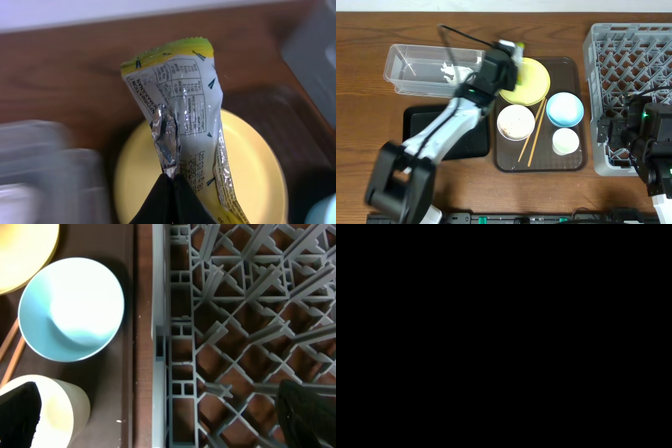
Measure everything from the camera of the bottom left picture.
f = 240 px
Question: Determine whether the light blue bowl near <70, 309> is wider than 50 mm. Answer yes or no.
Answer: yes

